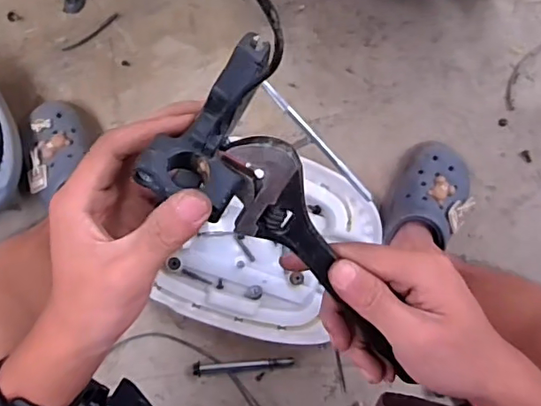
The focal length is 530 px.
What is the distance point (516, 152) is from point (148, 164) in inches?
29.49

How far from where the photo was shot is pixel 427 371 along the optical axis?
28.9 centimetres

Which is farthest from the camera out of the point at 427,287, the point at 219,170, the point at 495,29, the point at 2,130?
the point at 495,29

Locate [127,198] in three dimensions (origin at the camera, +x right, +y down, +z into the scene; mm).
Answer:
(-85, -2, 308)

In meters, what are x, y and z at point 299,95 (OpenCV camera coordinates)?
(0.043, -0.170, 0.859)

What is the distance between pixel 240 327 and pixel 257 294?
0.053 m

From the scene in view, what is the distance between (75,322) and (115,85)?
23.91 inches

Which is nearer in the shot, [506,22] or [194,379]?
[194,379]

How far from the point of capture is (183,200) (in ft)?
0.807

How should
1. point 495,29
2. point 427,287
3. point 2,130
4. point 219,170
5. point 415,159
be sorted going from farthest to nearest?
point 495,29 → point 415,159 → point 2,130 → point 427,287 → point 219,170

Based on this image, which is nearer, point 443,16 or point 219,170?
point 219,170

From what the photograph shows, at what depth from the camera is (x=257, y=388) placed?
762 millimetres

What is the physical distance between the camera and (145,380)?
751 mm

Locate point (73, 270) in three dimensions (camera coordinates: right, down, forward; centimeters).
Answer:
(-10.3, 3.5, 26.8)

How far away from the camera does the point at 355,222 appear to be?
2.582 ft

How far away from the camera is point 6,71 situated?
2.623ft

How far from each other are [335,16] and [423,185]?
31.5cm

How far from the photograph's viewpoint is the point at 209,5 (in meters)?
0.853

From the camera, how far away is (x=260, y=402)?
0.760 m

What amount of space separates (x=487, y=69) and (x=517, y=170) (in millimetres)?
166

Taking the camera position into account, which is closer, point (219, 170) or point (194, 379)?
point (219, 170)

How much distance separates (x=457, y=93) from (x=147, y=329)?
603mm

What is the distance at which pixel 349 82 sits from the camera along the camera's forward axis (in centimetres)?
85.0
